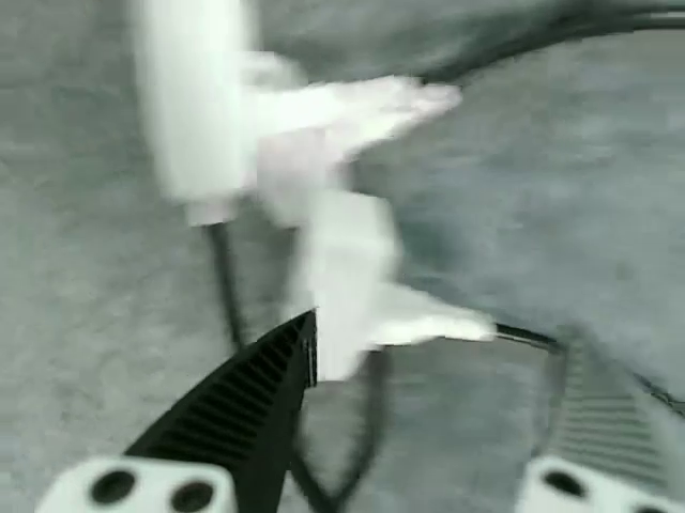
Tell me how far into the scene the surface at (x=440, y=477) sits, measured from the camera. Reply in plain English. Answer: Around 17.1 cm.
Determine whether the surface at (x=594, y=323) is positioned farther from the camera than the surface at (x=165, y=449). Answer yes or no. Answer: yes
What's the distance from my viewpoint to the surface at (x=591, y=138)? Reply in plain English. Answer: 13.3 cm from the camera.
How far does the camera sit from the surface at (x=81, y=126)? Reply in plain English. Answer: 18.5 cm, roughly.
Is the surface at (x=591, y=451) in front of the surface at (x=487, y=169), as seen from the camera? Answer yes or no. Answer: yes
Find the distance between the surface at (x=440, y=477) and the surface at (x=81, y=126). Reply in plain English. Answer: That's roughly 18.5 cm.
